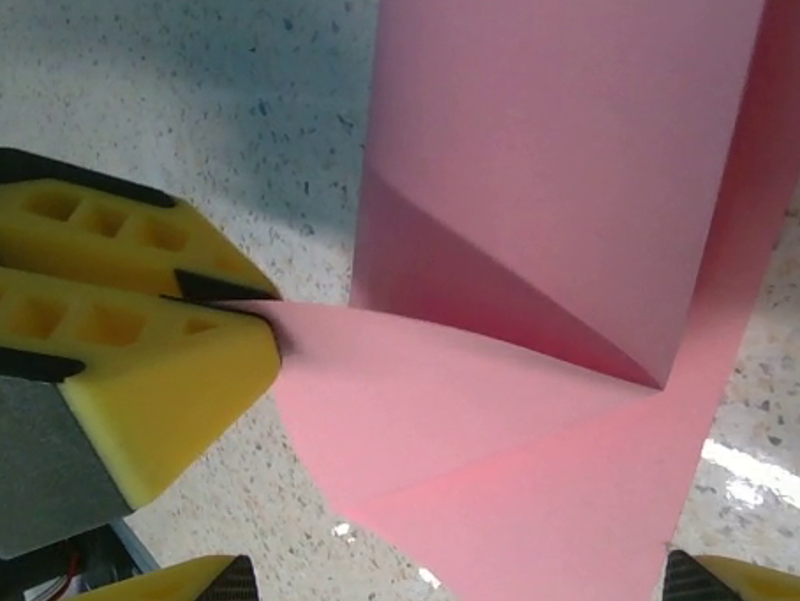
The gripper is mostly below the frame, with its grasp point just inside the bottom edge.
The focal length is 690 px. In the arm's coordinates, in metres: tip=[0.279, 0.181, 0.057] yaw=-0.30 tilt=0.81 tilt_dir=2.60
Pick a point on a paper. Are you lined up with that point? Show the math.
Paper: at (568, 53)
Where the gripper would land, going straight down: (658, 464)
Gap right in the image ≈ -0.021 m
Gap up in the image ≈ 0.072 m
Image right, in the arm's axes = (cos(yaw), sin(yaw)) = (cos(-0.30), sin(-0.30)) = (0.955, -0.296)
Image up, in the arm's axes = (-sin(yaw), cos(yaw)) = (0.296, 0.955)
Move = gap right × image right + gap up × image up = -0.021 × (0.955, -0.296) + 0.072 × (0.296, 0.955) = (0.001, 0.075) m
Target = tip + move = (0.279, 0.181) + (0.001, 0.075) = (0.280, 0.256) m
Length of the move = √(0.001² + 0.075²) = 0.075 m
Lined up (within 0.02 m)? 0.075 ≥ 0.02, so no
